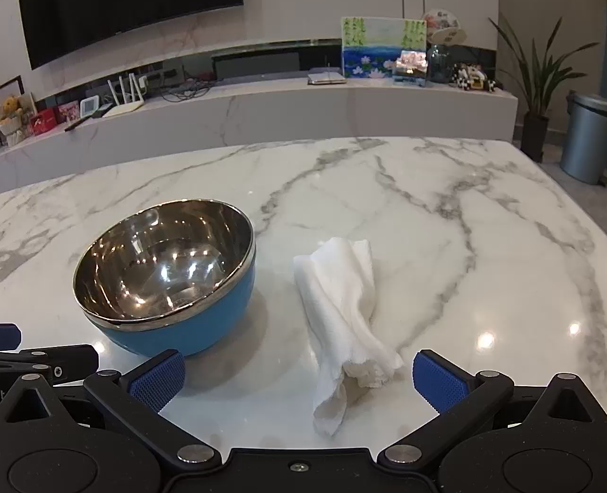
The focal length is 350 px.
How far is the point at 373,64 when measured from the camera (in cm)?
146.4

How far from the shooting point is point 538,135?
137.7cm

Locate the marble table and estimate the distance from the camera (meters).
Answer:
[445,214], 0.363 meters

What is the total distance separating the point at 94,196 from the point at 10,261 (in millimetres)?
168

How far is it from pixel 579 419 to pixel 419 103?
1509mm

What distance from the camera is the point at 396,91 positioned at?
4.377 ft

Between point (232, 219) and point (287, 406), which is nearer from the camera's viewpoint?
point (287, 406)

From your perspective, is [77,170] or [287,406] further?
[77,170]

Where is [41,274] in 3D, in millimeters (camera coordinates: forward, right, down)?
(330, -305, 28)

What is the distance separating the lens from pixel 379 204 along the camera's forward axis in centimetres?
38.7

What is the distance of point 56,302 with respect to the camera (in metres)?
0.291

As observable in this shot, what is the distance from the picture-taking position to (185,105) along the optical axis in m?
1.378

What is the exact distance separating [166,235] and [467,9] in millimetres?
1751

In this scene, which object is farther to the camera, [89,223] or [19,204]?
[19,204]

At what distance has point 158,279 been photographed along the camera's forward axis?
0.257 meters

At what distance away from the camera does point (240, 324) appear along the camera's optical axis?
0.260 m

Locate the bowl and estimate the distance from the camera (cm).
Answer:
(166, 278), 25.9 cm

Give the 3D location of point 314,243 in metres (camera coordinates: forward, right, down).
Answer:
(0.337, 0.011, -0.003)

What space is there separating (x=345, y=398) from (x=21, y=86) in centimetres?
236.1
